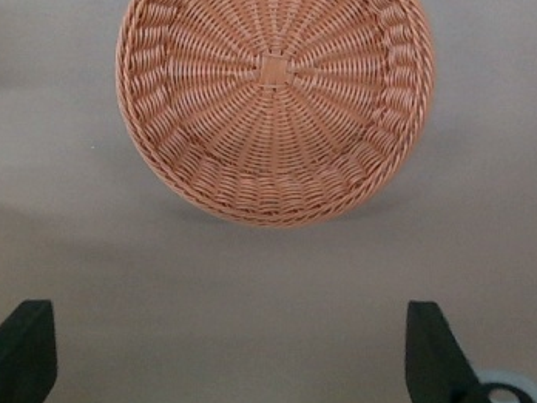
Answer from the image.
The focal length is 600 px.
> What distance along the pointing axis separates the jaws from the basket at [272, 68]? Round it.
0.44 metres ahead.
